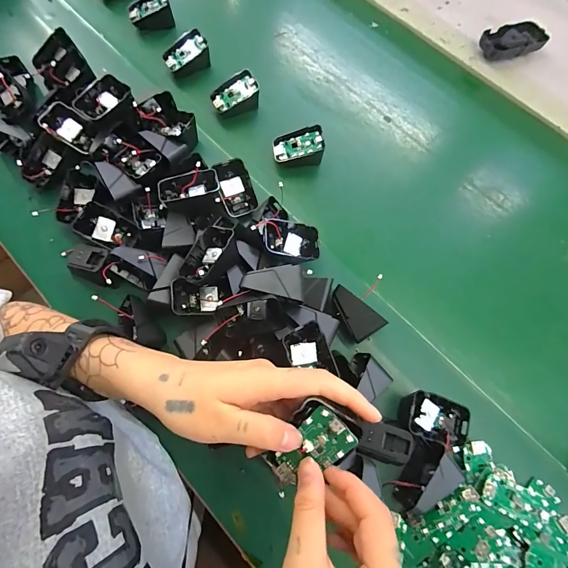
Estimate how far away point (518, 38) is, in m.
0.555
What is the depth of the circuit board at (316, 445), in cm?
23.4
